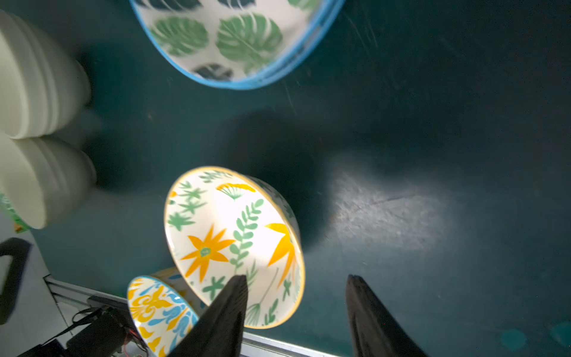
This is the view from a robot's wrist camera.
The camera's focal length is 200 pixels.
point-to-point distance the yellow-flower bowl seen at x=231, y=241–the spot at pixel x=144, y=108 (centimeters) = 17.3
larger camera distance the spot at pixel x=485, y=121 or the yellow-flower bowl seen at x=231, y=241 = yellow-flower bowl seen at x=231, y=241
depth reading for the spot at pixel x=78, y=300 (centimeters) = 42.6
depth at the spot at pixel x=402, y=242 (centimeters) = 15.7
the spot at pixel x=418, y=50 → the spot at pixel x=78, y=300 length (centimeters) = 68.7
the spot at pixel x=282, y=286 range from camera (centimeters) = 16.2
lens-to-spot at pixel x=418, y=50 distance (centimeters) = 12.6
